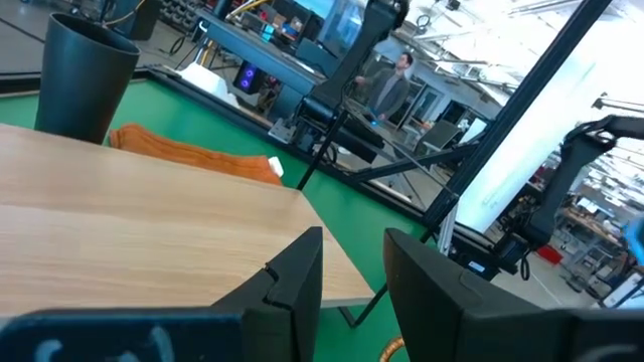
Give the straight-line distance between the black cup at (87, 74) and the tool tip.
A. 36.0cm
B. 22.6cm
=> A. 36.0cm
